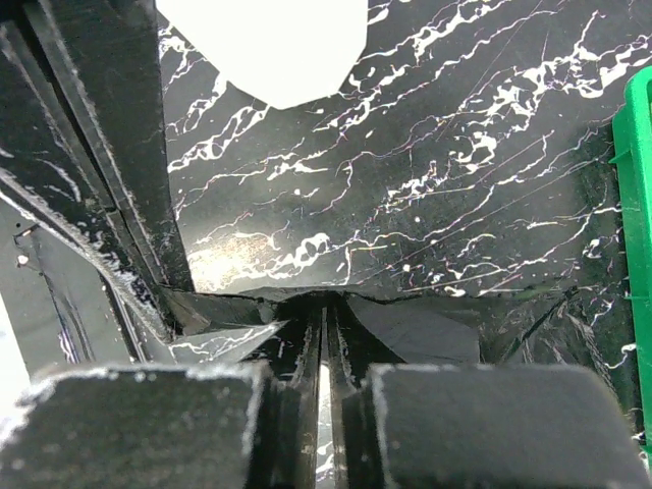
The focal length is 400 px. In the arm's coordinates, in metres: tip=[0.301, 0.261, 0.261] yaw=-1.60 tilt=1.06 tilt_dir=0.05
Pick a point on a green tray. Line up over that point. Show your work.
Green tray: pixel (633, 122)
Where the gripper would land: (366, 314)
Gap right in the image ≈ 0.223 m
Gap up in the image ≈ 0.149 m
Image right, in the arm's axes = (cos(yaw), sin(yaw)) = (cos(-1.60), sin(-1.60)) = (-0.029, -1.000)
Image up, in the arm's axes = (-sin(yaw), cos(yaw)) = (1.000, -0.029)
Move = gap right × image right + gap up × image up = 0.223 × (-0.029, -1.000) + 0.149 × (1.000, -0.029) = (0.143, -0.227) m
Target = tip + move = (0.301, 0.261) + (0.143, -0.227) = (0.444, 0.034) m
Length of the move = √(0.143² + (-0.227)²) = 0.268 m
Lined up already (within 0.02 m)? 0.268 ≥ 0.02, so no
